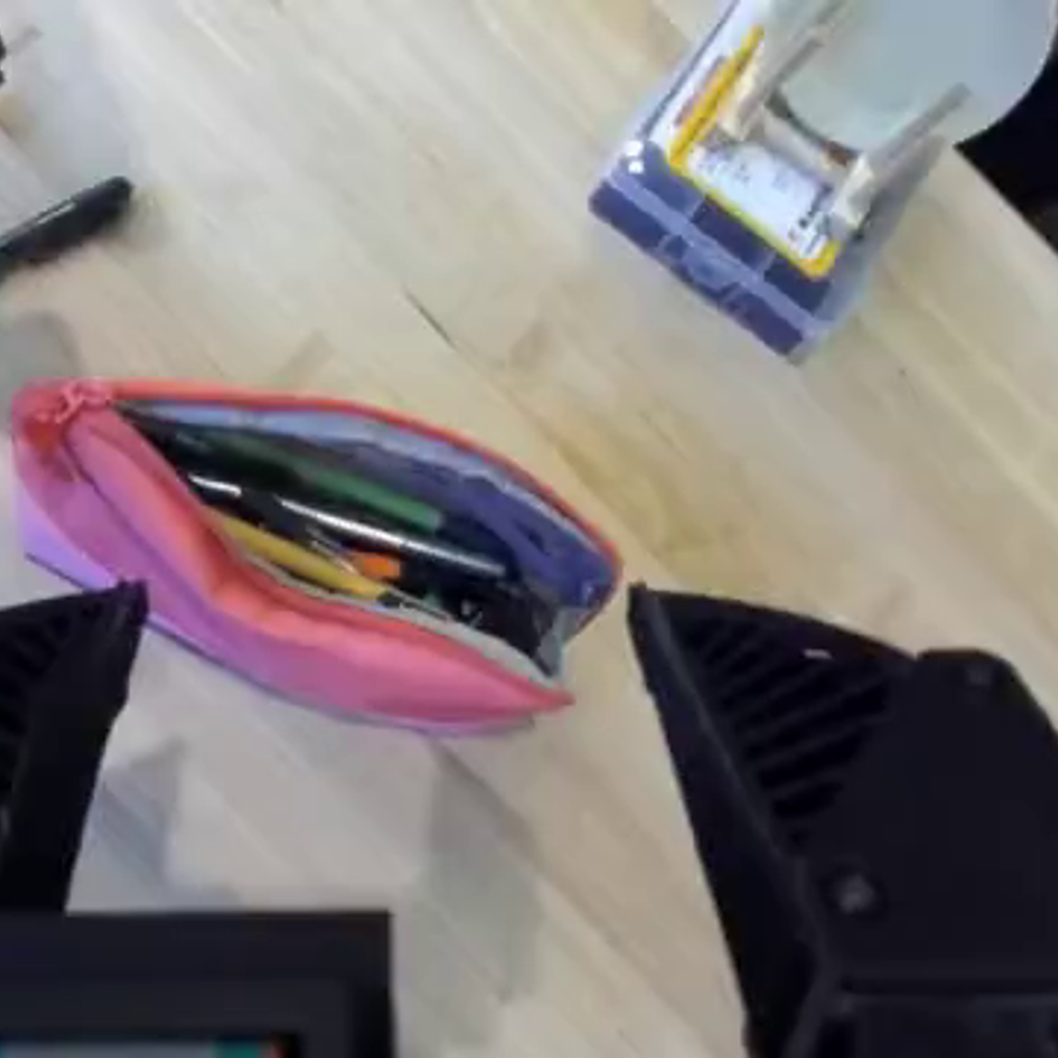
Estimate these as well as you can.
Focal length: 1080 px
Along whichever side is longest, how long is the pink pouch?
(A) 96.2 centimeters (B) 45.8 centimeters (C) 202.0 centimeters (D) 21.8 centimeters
D
